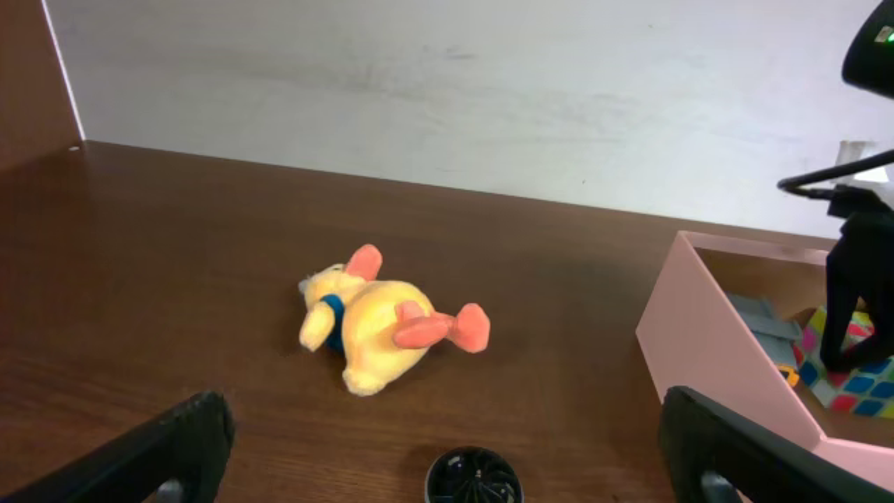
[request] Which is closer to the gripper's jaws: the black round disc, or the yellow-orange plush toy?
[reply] Go with the black round disc.
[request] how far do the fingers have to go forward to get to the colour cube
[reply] 17.8cm or so.
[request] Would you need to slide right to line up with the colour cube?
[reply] yep
